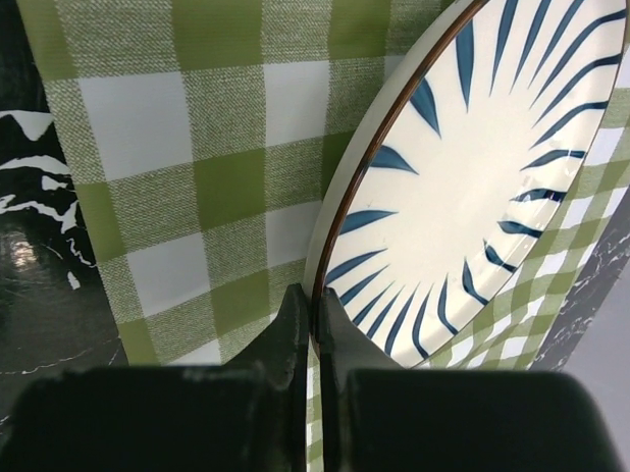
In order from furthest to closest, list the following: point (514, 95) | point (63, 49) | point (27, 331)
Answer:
point (514, 95) → point (27, 331) → point (63, 49)

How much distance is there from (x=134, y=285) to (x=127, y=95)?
2.27 inches

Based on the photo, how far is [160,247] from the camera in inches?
4.87

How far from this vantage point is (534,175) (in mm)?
218

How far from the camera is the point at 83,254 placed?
0.112 meters

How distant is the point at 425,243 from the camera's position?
0.193m

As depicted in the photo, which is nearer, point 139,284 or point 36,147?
point 36,147

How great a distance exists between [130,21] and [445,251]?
0.170 meters

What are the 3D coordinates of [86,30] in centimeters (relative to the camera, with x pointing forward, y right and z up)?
(8.9, -5.1, 4.6)

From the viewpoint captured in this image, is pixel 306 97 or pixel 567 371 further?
pixel 567 371

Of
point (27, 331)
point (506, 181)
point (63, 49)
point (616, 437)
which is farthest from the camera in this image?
point (616, 437)

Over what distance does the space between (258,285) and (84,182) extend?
0.073 m

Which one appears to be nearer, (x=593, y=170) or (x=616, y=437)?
(x=593, y=170)

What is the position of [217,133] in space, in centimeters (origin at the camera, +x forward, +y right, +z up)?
(11.7, -2.8, 3.0)

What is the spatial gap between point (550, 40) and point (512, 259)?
129 millimetres

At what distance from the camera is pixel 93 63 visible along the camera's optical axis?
0.092 m

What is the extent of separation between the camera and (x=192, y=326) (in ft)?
0.480

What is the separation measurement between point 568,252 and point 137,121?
1.097 ft

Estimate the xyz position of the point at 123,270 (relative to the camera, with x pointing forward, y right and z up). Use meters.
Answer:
(0.121, -0.058, -0.011)

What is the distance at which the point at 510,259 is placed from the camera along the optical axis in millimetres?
245

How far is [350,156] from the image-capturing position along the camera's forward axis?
0.122m

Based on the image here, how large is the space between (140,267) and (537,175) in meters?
0.207

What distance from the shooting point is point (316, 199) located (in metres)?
0.151
